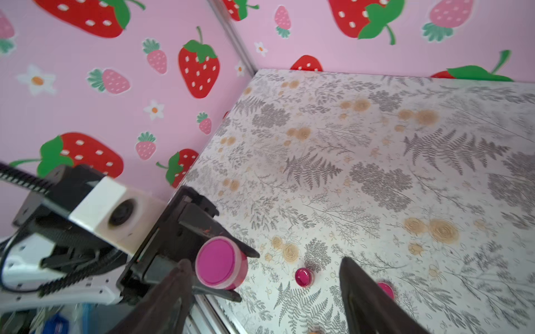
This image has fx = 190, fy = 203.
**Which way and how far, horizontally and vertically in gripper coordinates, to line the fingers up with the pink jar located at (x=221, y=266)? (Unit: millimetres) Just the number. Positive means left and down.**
[32, 35]

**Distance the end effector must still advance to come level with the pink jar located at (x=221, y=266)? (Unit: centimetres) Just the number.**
2.8

